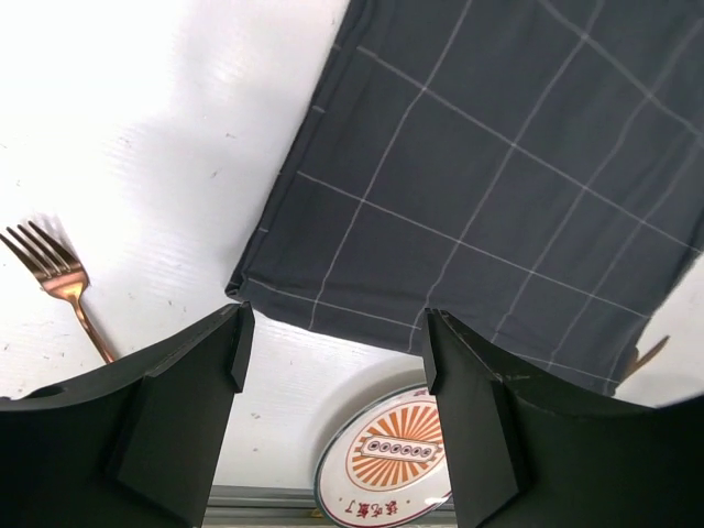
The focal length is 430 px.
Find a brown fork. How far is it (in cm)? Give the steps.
Location: (59, 272)
Opposite edges: (56, 297), (85, 272)
Size in pixels = √((85 − 56)² + (297 − 272)²) = 38 px
True size ≈ 2.5 cm
Depth = focal length × true size / size in pixels = 430 × 2.5 / 38 = 28.3 cm
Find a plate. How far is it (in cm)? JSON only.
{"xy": [382, 475], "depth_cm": 45.8}
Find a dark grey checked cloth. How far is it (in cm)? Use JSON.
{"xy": [495, 164], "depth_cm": 34.6}
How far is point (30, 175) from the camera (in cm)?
24.6
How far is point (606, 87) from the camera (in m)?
0.345
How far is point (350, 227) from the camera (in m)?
0.326
